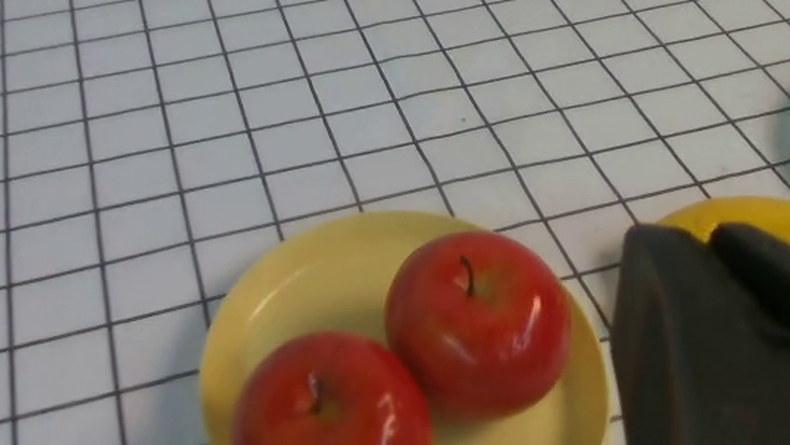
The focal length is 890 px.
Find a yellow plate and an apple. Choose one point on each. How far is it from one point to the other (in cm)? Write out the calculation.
Yellow plate: at (327, 276), depth ≈ 46.6 cm
Apple: at (478, 311), depth ≈ 36.5 cm
Gap across the image ≈ 6.5 cm
Depth gap = 46.6 − 36.5 = 10.1 cm
Total distance = √(gap across the image² + depth gap²) = √(6.5² + 10.1²) = 12.0 cm
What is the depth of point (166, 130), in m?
0.557
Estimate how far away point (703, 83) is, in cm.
55.2
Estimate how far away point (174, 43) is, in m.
0.617
